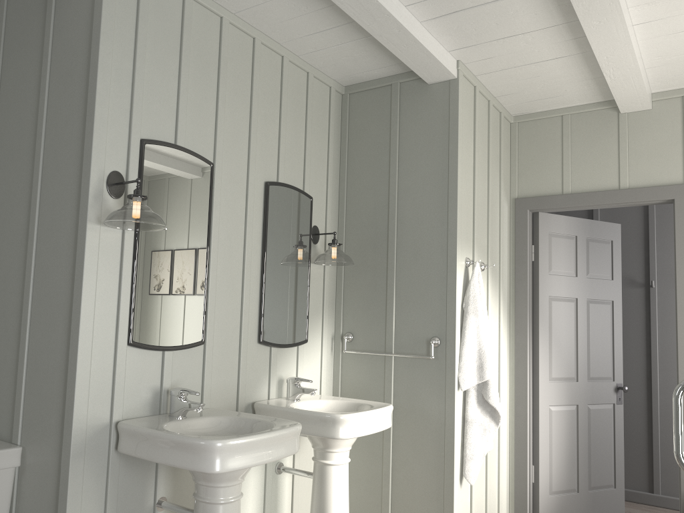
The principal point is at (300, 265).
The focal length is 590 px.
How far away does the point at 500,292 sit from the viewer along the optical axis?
381 cm

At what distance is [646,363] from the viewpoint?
4.64m

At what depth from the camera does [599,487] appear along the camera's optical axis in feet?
13.3

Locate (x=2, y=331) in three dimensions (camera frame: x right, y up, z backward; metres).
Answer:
(-1.25, -0.28, -2.47)

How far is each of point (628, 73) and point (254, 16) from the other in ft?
6.58

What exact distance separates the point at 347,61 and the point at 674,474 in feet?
12.8

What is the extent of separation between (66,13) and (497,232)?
9.07ft

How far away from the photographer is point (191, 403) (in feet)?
7.77

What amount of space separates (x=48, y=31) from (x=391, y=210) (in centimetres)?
197

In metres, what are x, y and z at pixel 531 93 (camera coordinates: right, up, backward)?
(1.45, 1.08, -3.70)

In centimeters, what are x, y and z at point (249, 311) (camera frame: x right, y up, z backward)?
(-25, -23, -294)

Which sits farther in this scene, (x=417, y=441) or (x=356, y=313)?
(x=356, y=313)

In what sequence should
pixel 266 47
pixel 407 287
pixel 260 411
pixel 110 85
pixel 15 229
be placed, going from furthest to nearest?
1. pixel 407 287
2. pixel 266 47
3. pixel 260 411
4. pixel 15 229
5. pixel 110 85

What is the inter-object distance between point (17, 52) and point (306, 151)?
1519 mm

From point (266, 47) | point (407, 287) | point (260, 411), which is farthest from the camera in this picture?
point (407, 287)

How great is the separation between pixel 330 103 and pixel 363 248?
0.90 m

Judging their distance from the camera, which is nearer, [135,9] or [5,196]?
[135,9]

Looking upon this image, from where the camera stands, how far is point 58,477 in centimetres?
215

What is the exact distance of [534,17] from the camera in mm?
2800

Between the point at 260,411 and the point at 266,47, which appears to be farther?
the point at 266,47

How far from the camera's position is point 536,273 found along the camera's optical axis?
13.0 ft

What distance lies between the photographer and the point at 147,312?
7.85ft

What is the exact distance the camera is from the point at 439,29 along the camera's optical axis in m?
2.95
